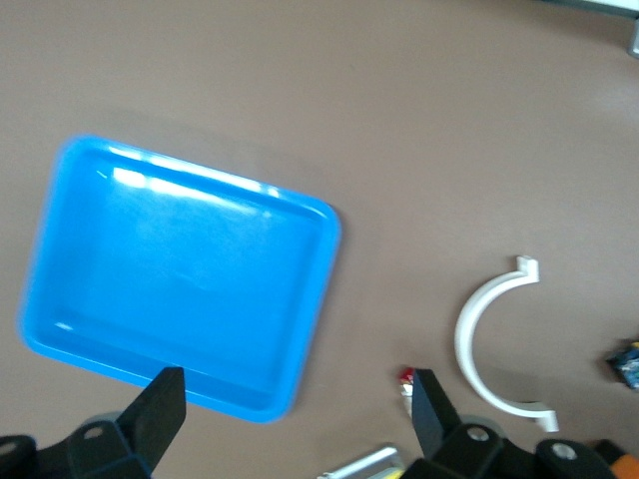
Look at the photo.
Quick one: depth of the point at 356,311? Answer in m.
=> 0.456 metres from the camera.
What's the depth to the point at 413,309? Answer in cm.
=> The camera is 45.2 centimetres from the point at 413,309.
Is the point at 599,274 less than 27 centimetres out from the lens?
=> no
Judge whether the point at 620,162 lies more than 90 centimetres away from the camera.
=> no
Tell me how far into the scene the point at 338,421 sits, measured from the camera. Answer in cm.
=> The point at 338,421 sits about 46.2 centimetres away.
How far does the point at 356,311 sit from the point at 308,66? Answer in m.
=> It comes to 0.292 metres.
